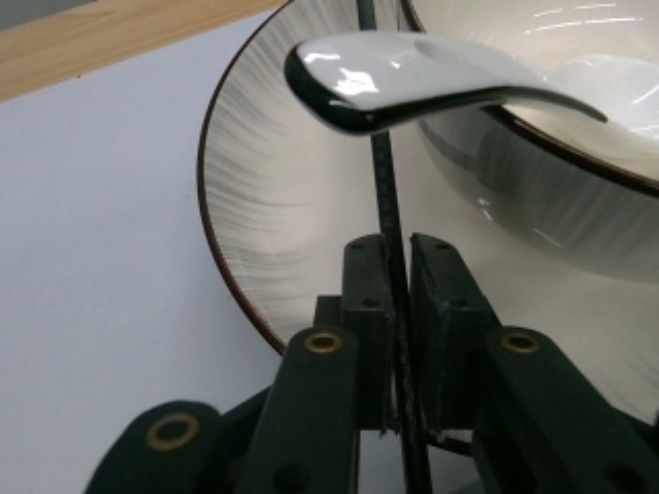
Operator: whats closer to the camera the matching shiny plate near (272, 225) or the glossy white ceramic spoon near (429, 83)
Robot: glossy white ceramic spoon
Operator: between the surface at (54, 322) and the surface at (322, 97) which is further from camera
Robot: surface at (54, 322)
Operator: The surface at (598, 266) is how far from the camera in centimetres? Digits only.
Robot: 8.7
